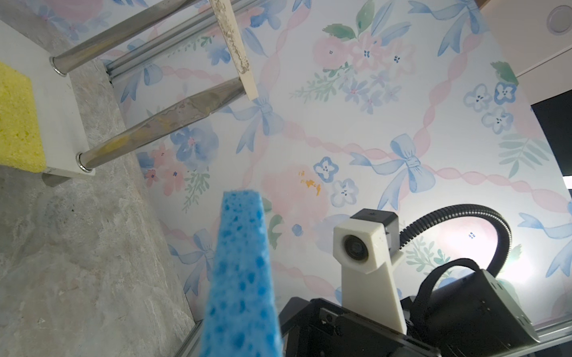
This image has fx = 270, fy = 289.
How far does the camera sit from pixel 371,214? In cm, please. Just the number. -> 21.8
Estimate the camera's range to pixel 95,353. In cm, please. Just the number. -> 34.3
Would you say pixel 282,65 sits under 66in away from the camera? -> Yep
